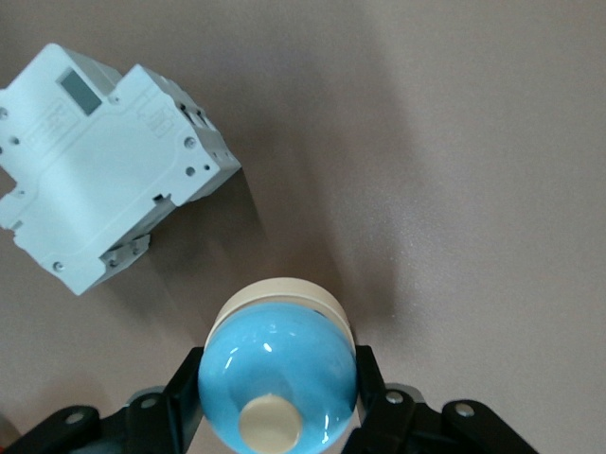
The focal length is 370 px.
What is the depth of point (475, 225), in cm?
15.7
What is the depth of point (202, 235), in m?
0.162
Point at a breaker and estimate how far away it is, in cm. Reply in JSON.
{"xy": [100, 166], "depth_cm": 12.3}
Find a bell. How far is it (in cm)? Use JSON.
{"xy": [276, 380], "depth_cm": 11.4}
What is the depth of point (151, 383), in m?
0.178
